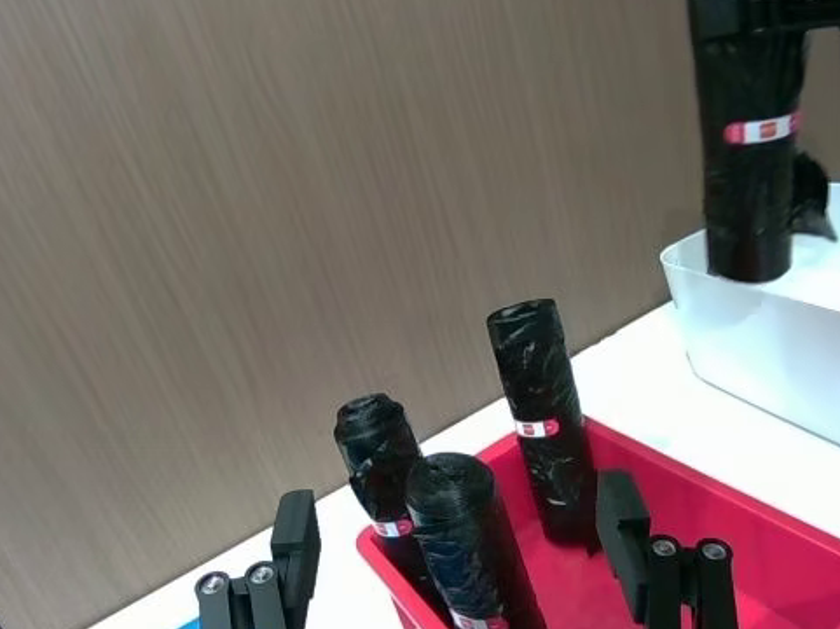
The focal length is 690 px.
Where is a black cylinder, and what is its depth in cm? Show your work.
Position in the image: (463, 530)
Edges: (430, 571), (515, 540)
Apparent span = sqrt((515 - 430)^2 + (571 - 540)^2) = 90 px
Real span ≈ 4.1 cm
Depth = focal length * real span / apparent span = 690 * 4.1 / 90 = 31.4 cm
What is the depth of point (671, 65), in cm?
69.1
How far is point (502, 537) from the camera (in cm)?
30.4
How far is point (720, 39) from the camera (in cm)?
31.8
